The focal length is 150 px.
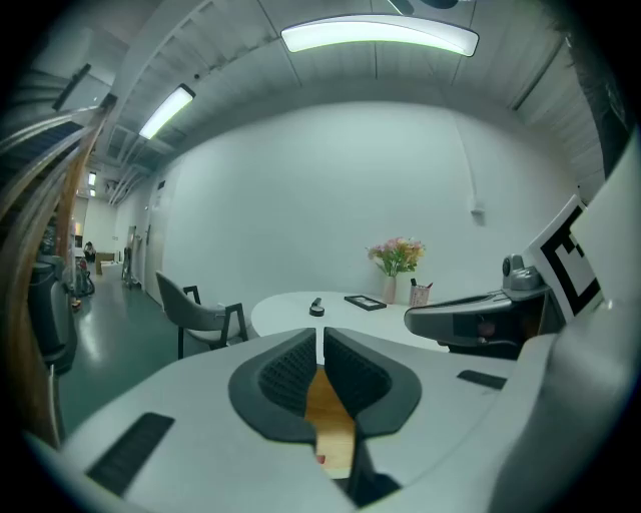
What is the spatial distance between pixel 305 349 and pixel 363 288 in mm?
807

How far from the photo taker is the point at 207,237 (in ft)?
3.981

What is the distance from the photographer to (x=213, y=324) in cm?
65.1

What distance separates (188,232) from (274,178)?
3.782 ft

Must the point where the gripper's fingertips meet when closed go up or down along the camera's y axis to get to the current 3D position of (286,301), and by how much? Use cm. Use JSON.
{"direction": "down", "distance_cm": 14.1}

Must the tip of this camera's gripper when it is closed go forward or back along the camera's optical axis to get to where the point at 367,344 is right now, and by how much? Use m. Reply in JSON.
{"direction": "back", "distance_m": 0.031}

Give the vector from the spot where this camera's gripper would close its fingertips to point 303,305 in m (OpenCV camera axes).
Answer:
(-0.071, 0.149, 0.464)

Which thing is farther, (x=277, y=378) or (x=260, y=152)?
(x=260, y=152)

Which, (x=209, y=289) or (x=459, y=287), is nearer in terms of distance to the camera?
(x=459, y=287)

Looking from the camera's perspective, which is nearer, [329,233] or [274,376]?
[274,376]

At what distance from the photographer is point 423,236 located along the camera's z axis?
2.545 feet

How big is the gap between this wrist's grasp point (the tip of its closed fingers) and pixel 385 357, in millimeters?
53

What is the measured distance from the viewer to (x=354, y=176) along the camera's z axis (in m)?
0.894

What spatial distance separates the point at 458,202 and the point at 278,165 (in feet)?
4.147

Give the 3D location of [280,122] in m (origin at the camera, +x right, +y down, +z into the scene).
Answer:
(-0.347, -1.166, 1.084)

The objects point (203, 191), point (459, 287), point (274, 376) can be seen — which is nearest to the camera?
point (274, 376)

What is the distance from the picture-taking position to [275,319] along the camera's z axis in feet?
1.355

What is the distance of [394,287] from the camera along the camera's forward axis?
688mm

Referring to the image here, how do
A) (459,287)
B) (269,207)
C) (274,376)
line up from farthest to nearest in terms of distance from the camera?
1. (269,207)
2. (459,287)
3. (274,376)

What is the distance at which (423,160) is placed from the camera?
2.578ft

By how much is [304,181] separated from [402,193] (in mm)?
632

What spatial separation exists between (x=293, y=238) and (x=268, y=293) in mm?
414

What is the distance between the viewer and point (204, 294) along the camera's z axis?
1202mm

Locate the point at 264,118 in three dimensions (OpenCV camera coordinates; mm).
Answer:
(-537, -1316, 1144)

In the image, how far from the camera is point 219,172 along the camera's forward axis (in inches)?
48.48

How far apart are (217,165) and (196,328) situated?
4.902 feet

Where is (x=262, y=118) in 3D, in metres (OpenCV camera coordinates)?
(-0.561, -1.328, 1.151)
